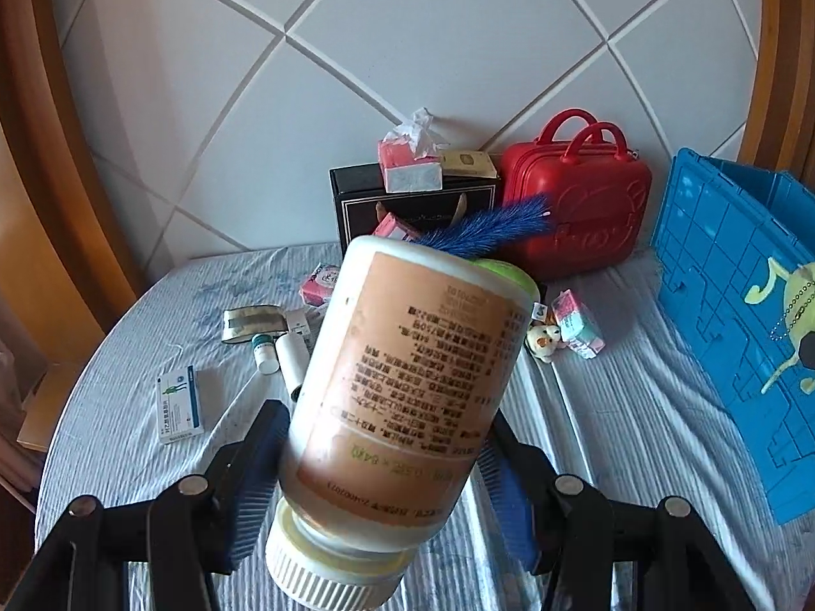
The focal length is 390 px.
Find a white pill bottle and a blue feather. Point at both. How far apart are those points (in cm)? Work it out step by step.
White pill bottle: at (422, 333), depth ≈ 8.1 cm
Blue feather: at (479, 234), depth ≈ 55.5 cm
Offset across the image ≈ 18.0 cm
Depth offset = 55.5 - 8.1 = 47.4 cm
Total distance = √(offset across the image² + depth offset²) = √(18.0² + 47.4²) = 50.7 cm
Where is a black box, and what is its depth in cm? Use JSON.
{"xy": [358, 188], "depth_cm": 60.1}
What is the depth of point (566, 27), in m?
0.513
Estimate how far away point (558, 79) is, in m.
0.588
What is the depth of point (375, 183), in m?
0.612
